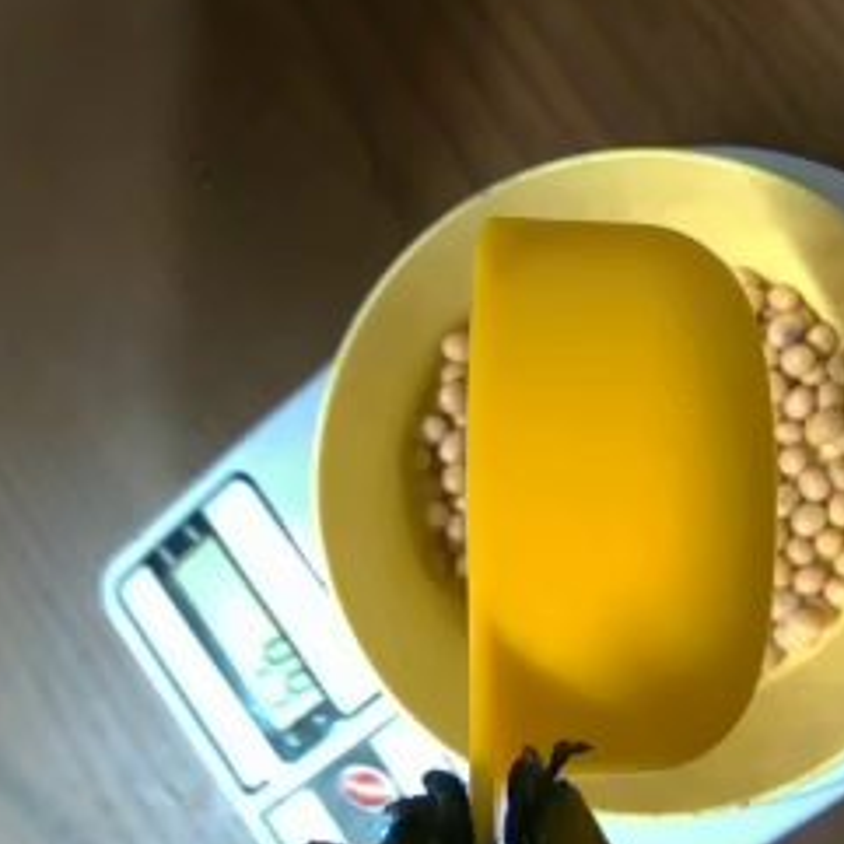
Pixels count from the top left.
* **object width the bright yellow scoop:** 1.2 inches.
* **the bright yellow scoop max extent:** 2.2 inches.
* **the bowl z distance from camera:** 8.2 inches.
